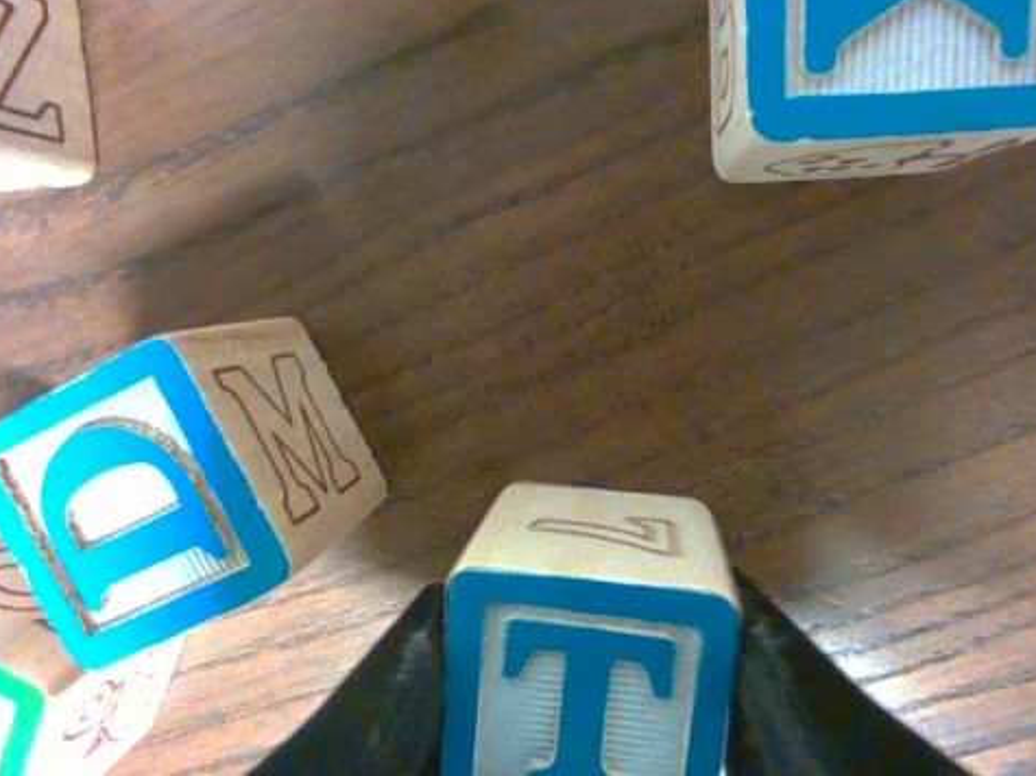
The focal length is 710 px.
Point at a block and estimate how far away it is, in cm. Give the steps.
Pixel: (594, 609)
Endpoints: (448, 628), (738, 635)
Size in the image = √((738 − 448)² + (635 − 628)²) = 290 px
Physical size ≈ 3.0 cm
Distance = focal length × physical size ÷ size in the image = 710 × 3.0 ÷ 290 = 7.3 cm
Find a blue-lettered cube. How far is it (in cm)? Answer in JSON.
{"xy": [873, 81], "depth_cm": 6.3}
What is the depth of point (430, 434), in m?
0.10
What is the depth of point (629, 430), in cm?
10.1
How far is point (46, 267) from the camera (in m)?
0.11
